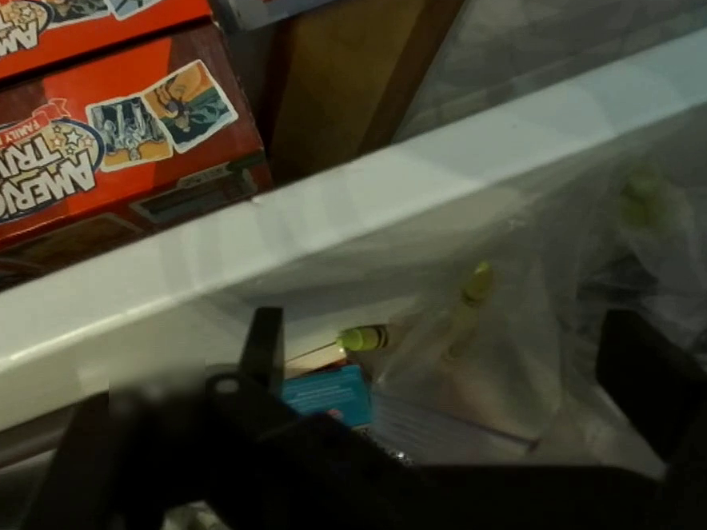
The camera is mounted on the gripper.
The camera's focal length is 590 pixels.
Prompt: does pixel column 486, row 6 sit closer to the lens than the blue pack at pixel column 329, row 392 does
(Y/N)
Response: N

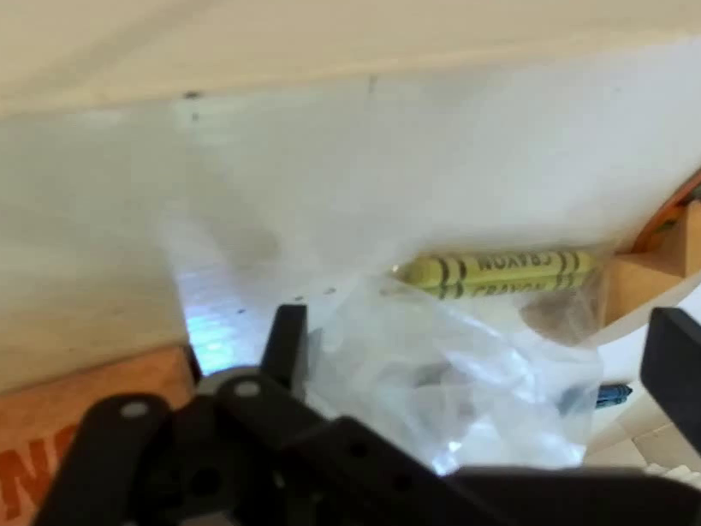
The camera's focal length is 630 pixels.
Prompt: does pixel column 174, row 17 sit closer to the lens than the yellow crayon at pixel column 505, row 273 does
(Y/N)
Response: Y

